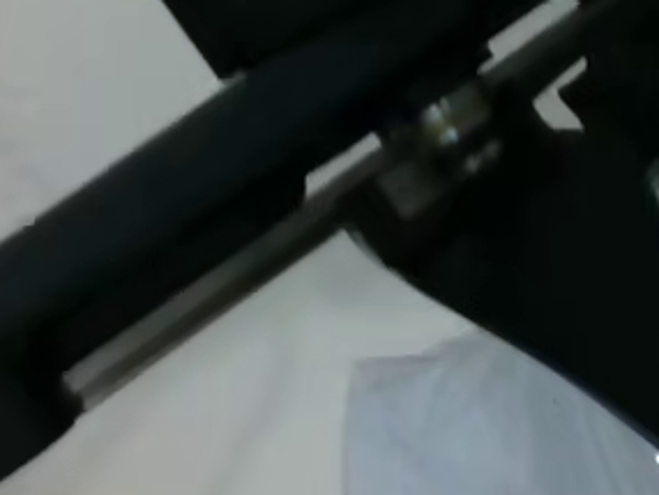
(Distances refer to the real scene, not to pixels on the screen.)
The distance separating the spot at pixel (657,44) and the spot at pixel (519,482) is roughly 19.0 centimeters.
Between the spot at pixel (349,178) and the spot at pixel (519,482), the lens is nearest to the spot at pixel (349,178).
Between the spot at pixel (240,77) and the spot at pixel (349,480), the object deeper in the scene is the spot at pixel (349,480).
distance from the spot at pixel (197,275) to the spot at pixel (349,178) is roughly 1.8 centimeters
